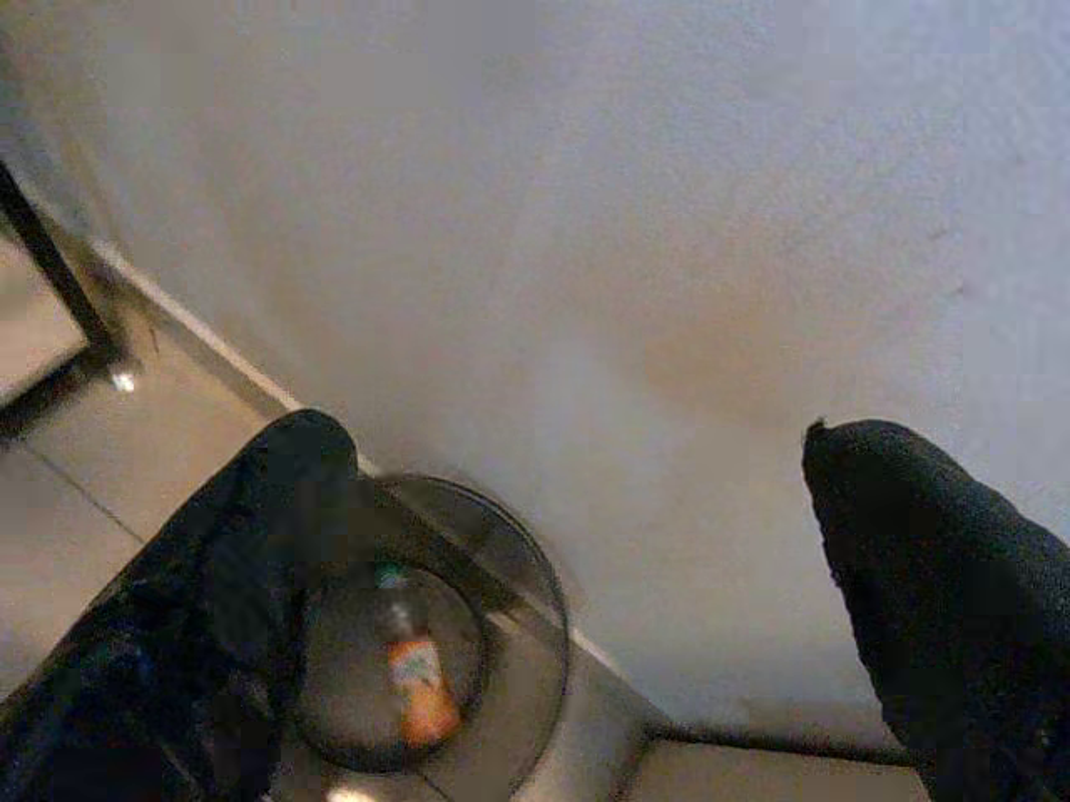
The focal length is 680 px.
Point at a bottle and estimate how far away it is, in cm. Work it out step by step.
Pixel: (428, 709)
Edges: (397, 566), (434, 742)
Span in the image = sqrt((434 - 397)^2 + (742 - 566)^2) = 180 px
Physical span ≈ 17.0 cm
Depth = focal length * physical span / span in the image = 680 * 17.0 / 180 = 64.2 cm
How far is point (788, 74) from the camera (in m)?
0.186
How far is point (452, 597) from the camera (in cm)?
70.7
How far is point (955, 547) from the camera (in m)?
0.070
